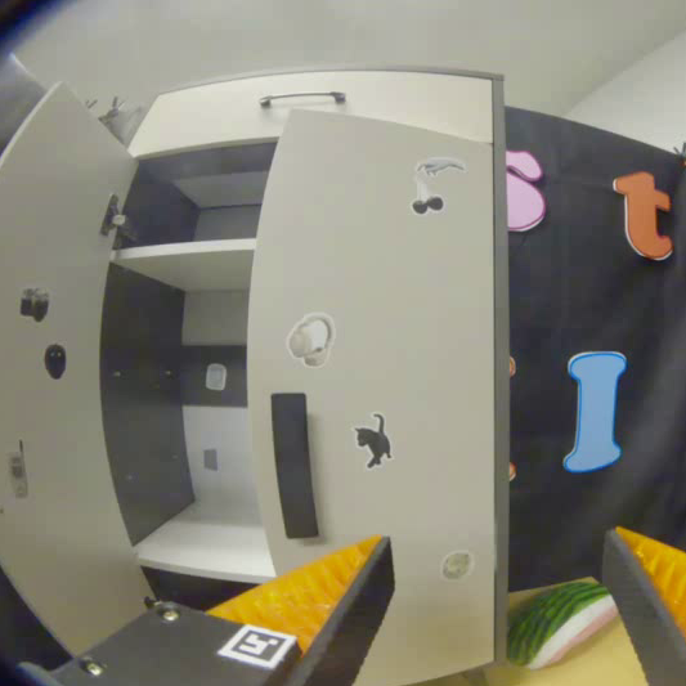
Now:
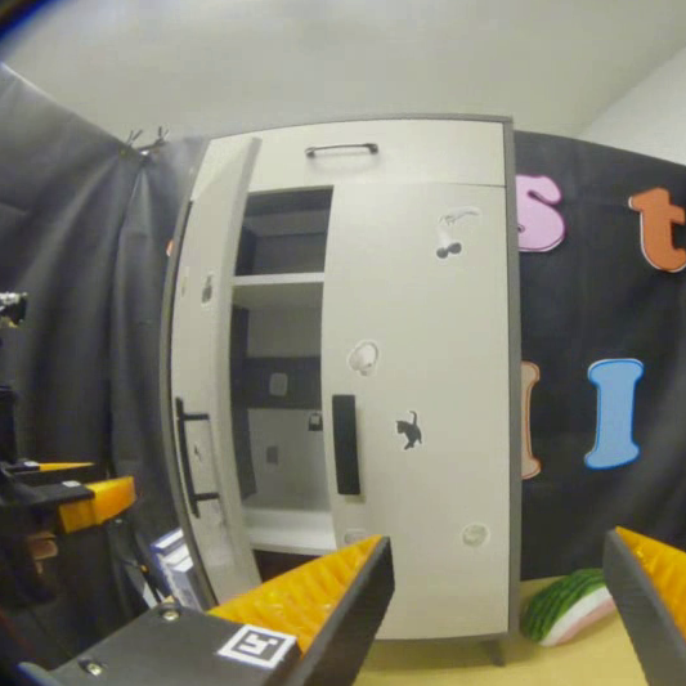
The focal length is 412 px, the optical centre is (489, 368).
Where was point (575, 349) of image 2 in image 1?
[555, 340]
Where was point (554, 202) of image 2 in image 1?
[534, 179]
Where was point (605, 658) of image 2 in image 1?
[598, 679]
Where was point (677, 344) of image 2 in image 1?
[661, 338]
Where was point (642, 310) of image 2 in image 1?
[625, 301]
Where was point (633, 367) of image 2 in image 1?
[616, 361]
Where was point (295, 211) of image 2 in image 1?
[235, 173]
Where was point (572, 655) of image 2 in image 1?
[561, 678]
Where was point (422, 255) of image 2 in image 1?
[394, 211]
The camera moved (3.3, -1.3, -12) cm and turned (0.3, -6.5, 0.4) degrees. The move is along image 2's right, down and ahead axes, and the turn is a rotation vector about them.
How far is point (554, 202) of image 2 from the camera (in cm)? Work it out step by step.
Same point in image 1: (534, 179)
Lens distortion: too large to triangulate
Estimated depth ≈ 98.2 cm
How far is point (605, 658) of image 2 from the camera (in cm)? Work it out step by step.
Same point in image 1: (598, 679)
Lens distortion: too large to triangulate
Estimated depth ≈ 66.7 cm
